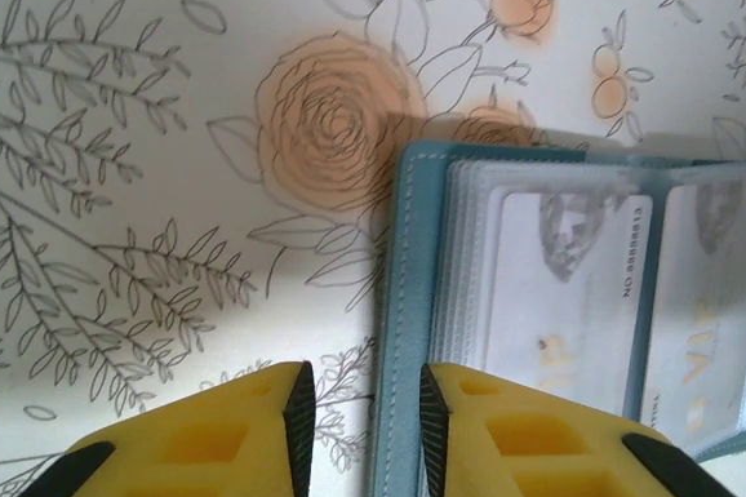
[request] Someone sees this photo directly on a screen. Which half, right or left, should they look at to find the pale VIP credit card at (702, 386)?
[reply] right
[request] Would pulling the pale orange rose at (341, 106) toward the pale VIP credit card at (702, 386) mean dragging it to the left in the image?
[reply] no
[request] If you rotated this photo by 180 degrees, would the pale VIP credit card at (702, 386) be the lower of the two, compared with the pale orange rose at (341, 106)?
[reply] no
[request] Pulling a blind down over this picture from the top, which disappears first: the pale VIP credit card at (702, 386) or the pale orange rose at (341, 106)?
[reply] the pale orange rose
